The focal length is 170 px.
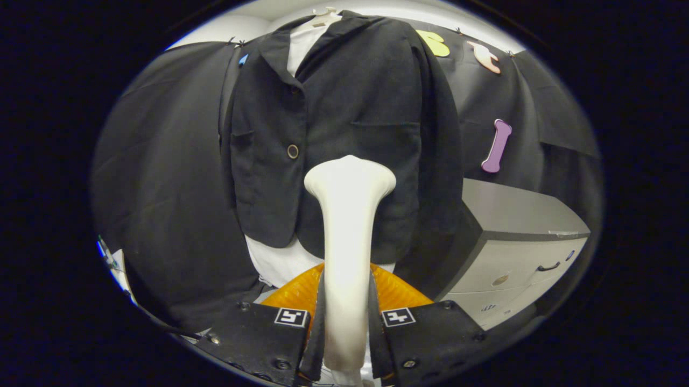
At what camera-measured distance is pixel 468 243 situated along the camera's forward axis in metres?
0.207

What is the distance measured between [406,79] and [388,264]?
13.48 inches

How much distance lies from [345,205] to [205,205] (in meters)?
0.953

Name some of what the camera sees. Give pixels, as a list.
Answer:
- pale ceiling strip (236,27)
- light grey drawer cabinet (517,236)

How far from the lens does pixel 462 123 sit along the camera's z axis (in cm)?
55.1

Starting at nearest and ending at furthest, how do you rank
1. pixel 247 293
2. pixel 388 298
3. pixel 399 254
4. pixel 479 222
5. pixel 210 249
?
pixel 388 298 → pixel 479 222 → pixel 399 254 → pixel 210 249 → pixel 247 293

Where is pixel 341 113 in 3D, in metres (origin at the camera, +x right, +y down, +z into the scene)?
(-0.011, -0.129, 0.209)

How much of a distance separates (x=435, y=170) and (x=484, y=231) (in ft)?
0.443

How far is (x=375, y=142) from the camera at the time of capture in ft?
0.706

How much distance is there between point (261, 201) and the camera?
28.3 cm

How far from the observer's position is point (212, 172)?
0.687 metres

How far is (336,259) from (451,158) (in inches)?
9.27

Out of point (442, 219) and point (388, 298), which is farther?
point (442, 219)

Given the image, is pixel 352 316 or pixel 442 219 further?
pixel 442 219

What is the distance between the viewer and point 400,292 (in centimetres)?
9.1

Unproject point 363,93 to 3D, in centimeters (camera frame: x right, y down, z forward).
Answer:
(1.9, -16.3, 19.6)

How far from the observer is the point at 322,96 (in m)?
0.208

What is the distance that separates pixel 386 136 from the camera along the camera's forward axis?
0.211m
